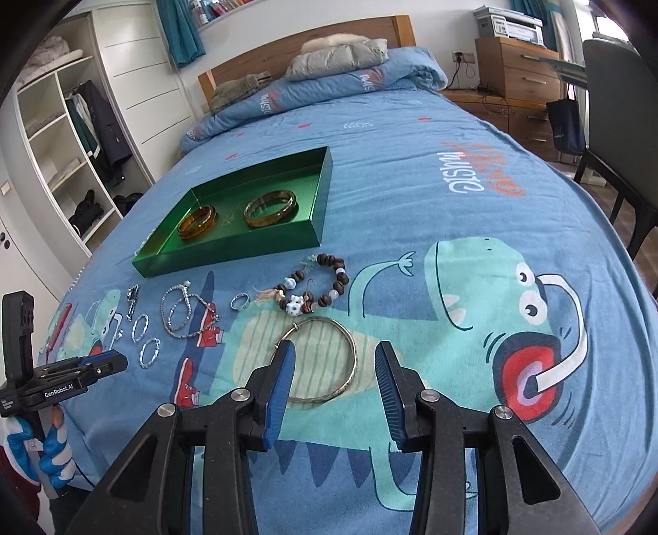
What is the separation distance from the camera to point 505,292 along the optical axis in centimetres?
16.8

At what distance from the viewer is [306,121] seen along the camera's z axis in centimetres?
77.6

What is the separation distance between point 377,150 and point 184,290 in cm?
38.1

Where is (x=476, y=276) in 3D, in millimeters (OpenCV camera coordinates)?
(116, -4, 185)

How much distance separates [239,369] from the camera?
191 millimetres

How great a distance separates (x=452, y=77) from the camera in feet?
3.793

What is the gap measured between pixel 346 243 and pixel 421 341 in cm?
12.5

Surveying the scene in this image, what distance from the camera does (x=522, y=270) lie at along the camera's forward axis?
0.576ft

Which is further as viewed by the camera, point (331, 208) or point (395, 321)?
point (331, 208)

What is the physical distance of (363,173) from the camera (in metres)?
0.350

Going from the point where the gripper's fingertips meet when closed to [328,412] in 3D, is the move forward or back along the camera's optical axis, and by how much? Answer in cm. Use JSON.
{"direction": "forward", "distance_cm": 2.4}

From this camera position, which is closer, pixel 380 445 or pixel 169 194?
pixel 380 445

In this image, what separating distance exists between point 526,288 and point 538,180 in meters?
0.233

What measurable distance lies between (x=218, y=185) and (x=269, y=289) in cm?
32.4

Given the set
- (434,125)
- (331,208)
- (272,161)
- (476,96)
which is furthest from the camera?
(476,96)

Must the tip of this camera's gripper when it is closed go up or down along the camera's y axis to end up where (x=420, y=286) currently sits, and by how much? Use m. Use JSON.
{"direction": "up", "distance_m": 0.032}

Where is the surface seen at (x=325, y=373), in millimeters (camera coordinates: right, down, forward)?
(-7, 67, 173)

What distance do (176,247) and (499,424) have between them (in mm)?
432

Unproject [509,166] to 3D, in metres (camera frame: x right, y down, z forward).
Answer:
(0.272, -0.179, 0.297)

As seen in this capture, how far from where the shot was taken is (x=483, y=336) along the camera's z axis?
154 millimetres

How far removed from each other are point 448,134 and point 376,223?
1.118 feet

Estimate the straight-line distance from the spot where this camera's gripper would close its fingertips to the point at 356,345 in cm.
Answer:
5.5

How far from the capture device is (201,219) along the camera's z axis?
38.4 centimetres

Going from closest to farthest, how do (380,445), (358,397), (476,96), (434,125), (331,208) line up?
(380,445) → (358,397) → (331,208) → (434,125) → (476,96)

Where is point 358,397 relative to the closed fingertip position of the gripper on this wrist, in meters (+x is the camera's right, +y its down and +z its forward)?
(0.015, 0.041, 0.026)

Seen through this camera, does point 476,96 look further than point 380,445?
Yes

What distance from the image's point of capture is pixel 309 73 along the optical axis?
0.963 meters
